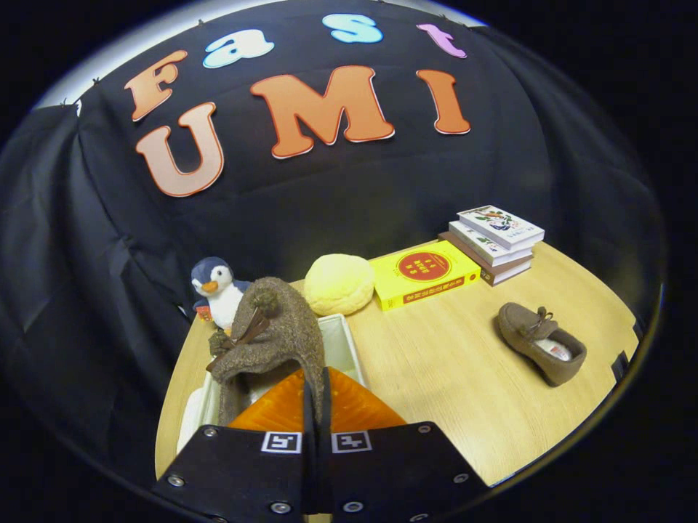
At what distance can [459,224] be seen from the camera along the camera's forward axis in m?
0.67

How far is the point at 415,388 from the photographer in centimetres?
31.2

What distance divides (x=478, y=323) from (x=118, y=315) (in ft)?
3.58

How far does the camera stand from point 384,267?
1.952 ft

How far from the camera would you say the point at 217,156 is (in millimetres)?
553

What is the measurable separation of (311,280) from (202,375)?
0.35 meters

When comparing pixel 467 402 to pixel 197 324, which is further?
pixel 197 324

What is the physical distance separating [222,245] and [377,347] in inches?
24.25

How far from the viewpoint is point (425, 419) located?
0.25m

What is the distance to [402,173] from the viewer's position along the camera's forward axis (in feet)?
2.21

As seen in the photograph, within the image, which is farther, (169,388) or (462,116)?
(462,116)

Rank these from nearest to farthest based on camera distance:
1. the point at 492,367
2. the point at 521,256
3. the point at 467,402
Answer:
the point at 467,402, the point at 492,367, the point at 521,256

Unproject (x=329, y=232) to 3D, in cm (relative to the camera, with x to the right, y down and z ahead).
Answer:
(-6.0, -10.5, 73.0)

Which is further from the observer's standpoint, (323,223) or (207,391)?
(323,223)

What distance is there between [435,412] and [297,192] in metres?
0.68

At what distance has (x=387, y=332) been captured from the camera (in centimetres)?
44.8

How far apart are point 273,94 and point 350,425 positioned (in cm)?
74.3

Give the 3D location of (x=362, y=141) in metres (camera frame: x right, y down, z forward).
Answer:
(0.049, -0.391, 0.599)

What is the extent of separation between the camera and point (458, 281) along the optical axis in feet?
1.70

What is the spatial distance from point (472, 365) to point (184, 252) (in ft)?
3.09

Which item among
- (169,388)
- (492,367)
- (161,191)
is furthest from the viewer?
(161,191)

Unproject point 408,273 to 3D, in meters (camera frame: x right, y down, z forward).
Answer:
(0.142, 0.032, 0.556)

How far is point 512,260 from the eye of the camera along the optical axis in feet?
1.64
